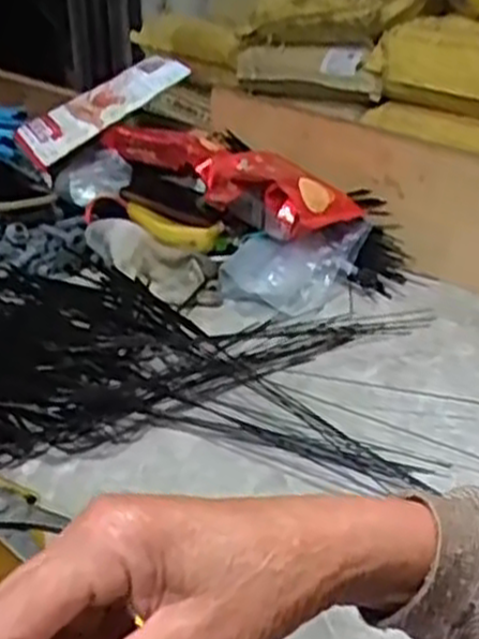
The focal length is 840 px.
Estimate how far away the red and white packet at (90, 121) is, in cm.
103.9
